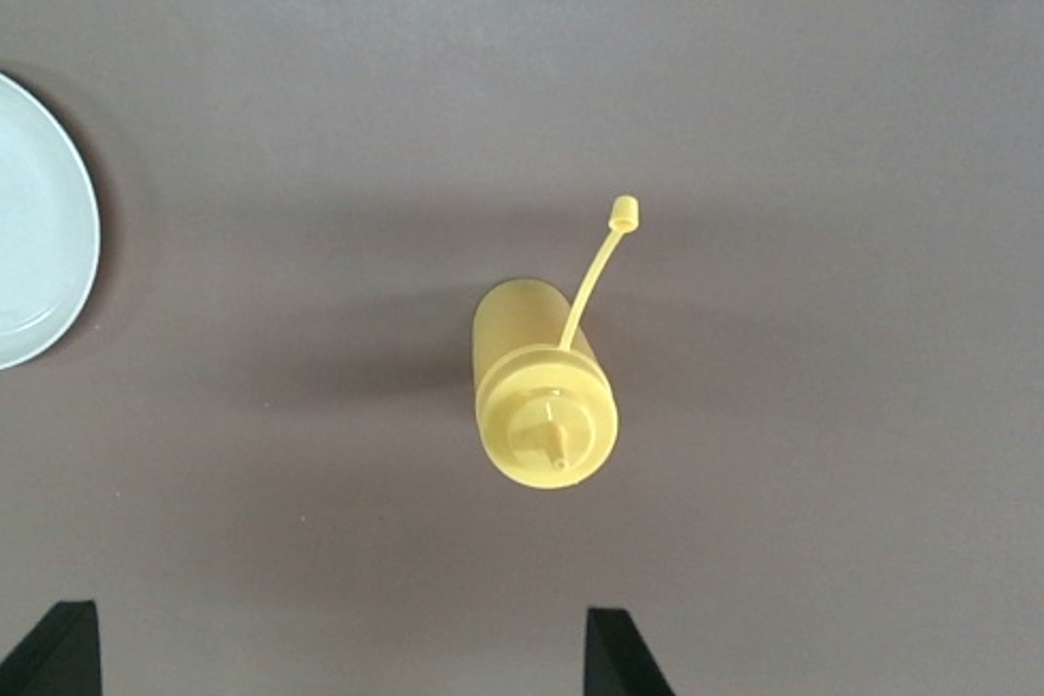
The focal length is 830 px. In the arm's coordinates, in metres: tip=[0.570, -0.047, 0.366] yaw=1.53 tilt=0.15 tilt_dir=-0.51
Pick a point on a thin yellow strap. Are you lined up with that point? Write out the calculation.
Thin yellow strap: at (624, 218)
Where the gripper would land: (422, 271)
Gap right in the picture ≈ 0.085 m
Gap up in the picture ≈ 0.058 m
Picture right, in the arm's axes = (cos(yaw), sin(yaw)) = (cos(1.53), sin(1.53)) = (0.041, 0.999)
Picture up, in the arm's axes = (-sin(yaw), cos(yaw)) = (-0.999, 0.041)
Move = gap right × picture right + gap up × picture up = 0.085 × (0.041, 0.999) + 0.058 × (-0.999, 0.041) = (-0.054, 0.087) m
Goal = tip + move = (0.570, -0.047) + (-0.054, 0.087) = (0.516, 0.040) m
Distance to move = √((-0.054)² + 0.087²) = 0.102 m
Lined up (within 0.02 m)? 0.102 ≥ 0.02, so no
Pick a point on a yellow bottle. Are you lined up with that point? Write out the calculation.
Yellow bottle: at (543, 393)
Where the gripper would land: (422, 271)
Gap right in the picture ≈ 0.059 m
Gap up in the picture ≈ -0.023 m
Picture right, in the arm's axes = (cos(yaw), sin(yaw)) = (cos(1.53), sin(1.53)) = (0.041, 0.999)
Picture up, in the arm's axes = (-sin(yaw), cos(yaw)) = (-0.999, 0.041)
Move = gap right × picture right + gap up × picture up = 0.059 × (0.041, 0.999) + (-0.023) × (-0.999, 0.041) = (0.025, 0.058) m
Goal = tip + move = (0.570, -0.047) + (0.025, 0.058) = (0.595, 0.011) m
Distance to move = √(0.025² + 0.058²) = 0.063 m
Lined up (within 0.02 m)? 0.063 ≥ 0.02, so no
